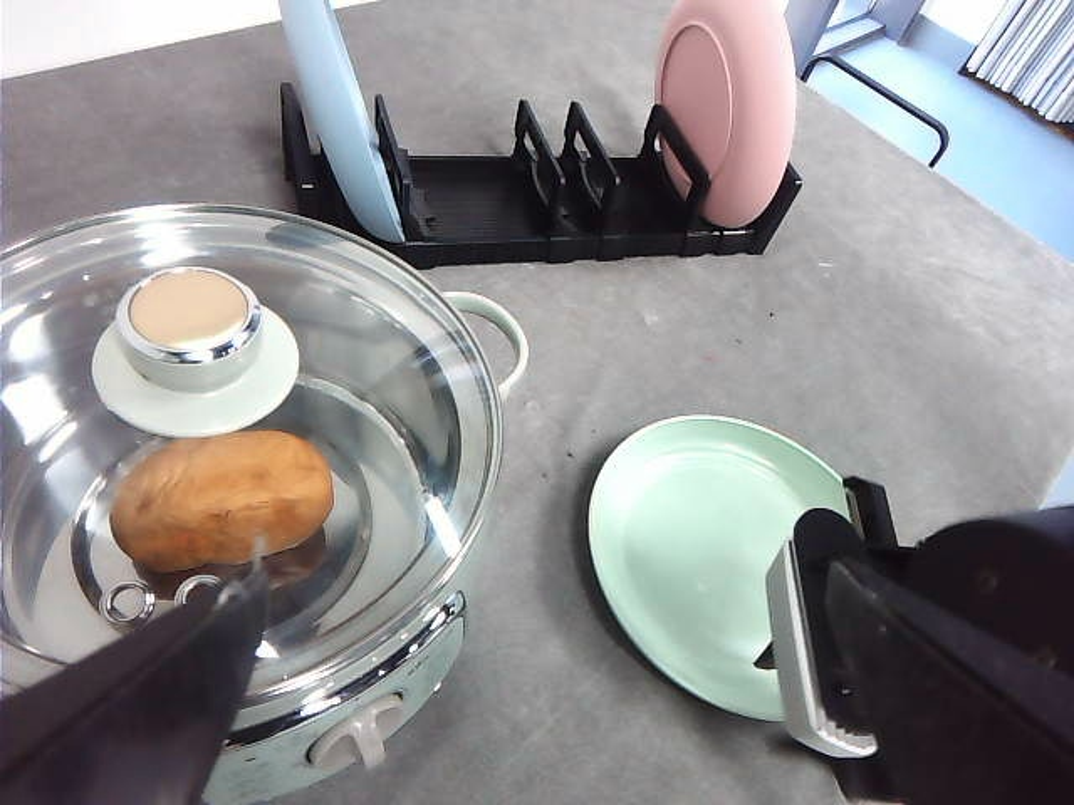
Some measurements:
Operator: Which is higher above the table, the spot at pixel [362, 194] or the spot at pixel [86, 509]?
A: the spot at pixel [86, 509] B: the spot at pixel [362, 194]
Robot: B
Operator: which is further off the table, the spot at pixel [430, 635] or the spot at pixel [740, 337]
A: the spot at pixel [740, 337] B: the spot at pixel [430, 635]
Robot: B
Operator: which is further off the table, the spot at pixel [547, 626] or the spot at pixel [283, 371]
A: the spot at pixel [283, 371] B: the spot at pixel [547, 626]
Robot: A
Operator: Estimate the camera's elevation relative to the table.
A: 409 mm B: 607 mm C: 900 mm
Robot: A
